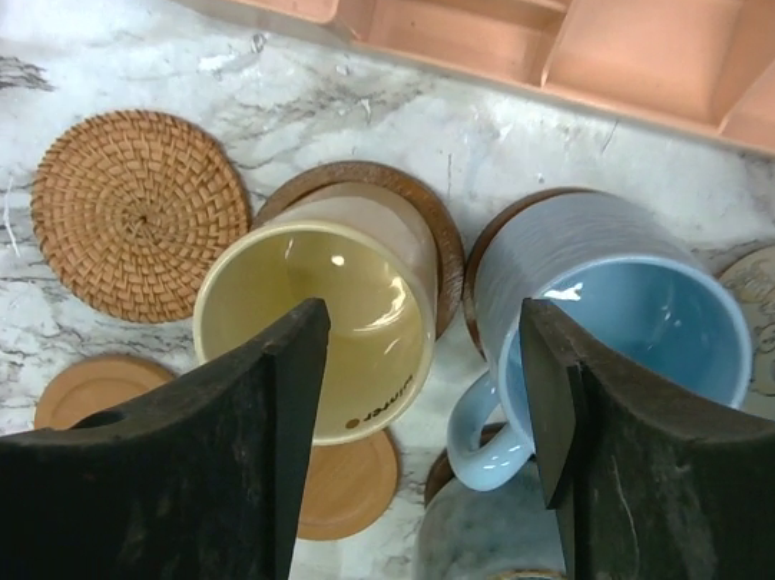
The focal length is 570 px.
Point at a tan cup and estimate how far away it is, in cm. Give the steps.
Location: (340, 229)
Edge pixels: (243, 238), (427, 370)
Apparent span = sqrt((427 - 243)^2 + (370 - 238)^2) = 226 px
True span: about 7.4 cm
Depth = focal length * true span / apparent span = 570 * 7.4 / 226 = 18.7 cm
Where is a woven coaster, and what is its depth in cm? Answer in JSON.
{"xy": [139, 196], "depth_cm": 27.5}
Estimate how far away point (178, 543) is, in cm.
6.6
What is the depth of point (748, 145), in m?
0.243
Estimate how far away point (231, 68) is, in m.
0.269
